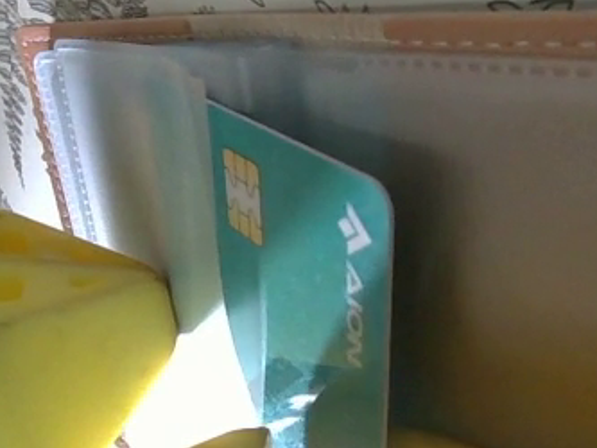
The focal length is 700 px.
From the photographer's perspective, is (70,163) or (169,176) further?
(70,163)

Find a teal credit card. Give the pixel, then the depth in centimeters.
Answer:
(314, 275), 7.8 centimeters

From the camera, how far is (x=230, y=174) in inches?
3.44

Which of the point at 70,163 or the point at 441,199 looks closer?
the point at 441,199

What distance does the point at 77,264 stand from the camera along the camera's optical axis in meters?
0.114

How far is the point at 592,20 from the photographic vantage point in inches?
2.43

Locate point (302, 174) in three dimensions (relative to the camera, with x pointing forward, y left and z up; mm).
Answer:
(74, 0, 5)

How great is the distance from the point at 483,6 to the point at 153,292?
7.0 centimetres

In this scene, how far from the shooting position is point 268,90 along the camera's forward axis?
92 millimetres

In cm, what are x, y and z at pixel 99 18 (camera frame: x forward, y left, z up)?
(13.0, 3.7, 3.8)

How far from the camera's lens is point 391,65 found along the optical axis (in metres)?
0.078

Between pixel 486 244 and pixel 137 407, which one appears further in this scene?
pixel 137 407

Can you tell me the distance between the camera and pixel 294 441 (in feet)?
0.317

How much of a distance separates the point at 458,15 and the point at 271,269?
36 millimetres

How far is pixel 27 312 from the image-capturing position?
3.75 inches

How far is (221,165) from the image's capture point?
89 millimetres

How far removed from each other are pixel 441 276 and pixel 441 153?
1.5 cm

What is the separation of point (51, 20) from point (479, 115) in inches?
4.17
